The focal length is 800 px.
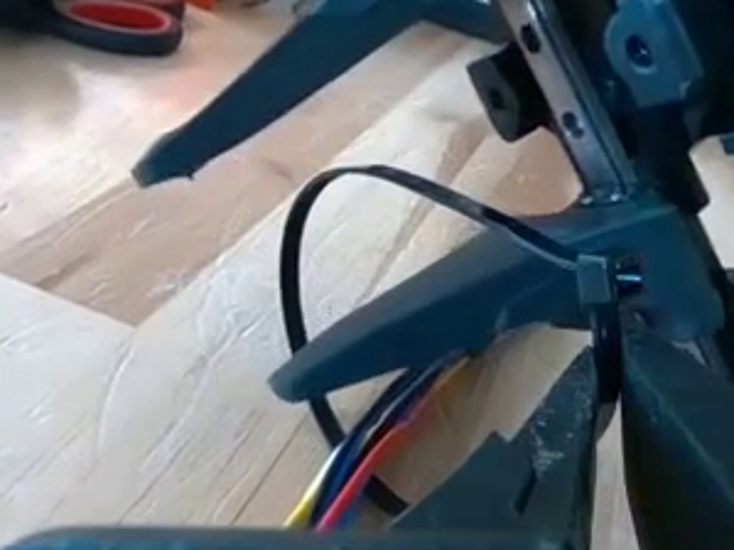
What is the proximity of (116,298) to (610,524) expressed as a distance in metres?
0.14

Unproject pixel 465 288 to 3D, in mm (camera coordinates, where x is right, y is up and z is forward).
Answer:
(17, -2, 140)

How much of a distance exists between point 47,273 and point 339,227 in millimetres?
86

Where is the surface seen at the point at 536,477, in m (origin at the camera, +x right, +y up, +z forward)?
(0.014, -0.017, 0.064)

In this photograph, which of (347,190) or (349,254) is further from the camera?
(347,190)

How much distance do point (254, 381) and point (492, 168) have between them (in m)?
0.16

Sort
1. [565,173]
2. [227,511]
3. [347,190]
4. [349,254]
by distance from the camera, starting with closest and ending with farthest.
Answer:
[227,511] < [349,254] < [347,190] < [565,173]

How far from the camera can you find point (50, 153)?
27.2 cm

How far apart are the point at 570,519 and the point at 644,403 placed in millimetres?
30

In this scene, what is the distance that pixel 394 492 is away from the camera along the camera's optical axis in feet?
0.60

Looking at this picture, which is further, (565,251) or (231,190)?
(231,190)

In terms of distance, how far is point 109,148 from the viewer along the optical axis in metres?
0.28

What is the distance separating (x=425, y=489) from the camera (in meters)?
0.18

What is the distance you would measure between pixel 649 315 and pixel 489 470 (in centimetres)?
8.7

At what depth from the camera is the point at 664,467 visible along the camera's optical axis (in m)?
0.08

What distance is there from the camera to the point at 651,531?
8.2cm

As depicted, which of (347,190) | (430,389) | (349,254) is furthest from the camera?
(347,190)

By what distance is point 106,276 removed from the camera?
226 mm

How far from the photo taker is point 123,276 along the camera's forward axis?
0.23 metres

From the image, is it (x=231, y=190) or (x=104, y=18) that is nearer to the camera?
(x=231, y=190)

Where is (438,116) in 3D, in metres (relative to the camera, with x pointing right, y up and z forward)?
(0.033, 0.072, 0.360)

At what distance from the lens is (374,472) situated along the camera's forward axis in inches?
7.18

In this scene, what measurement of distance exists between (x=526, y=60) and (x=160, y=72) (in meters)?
0.21
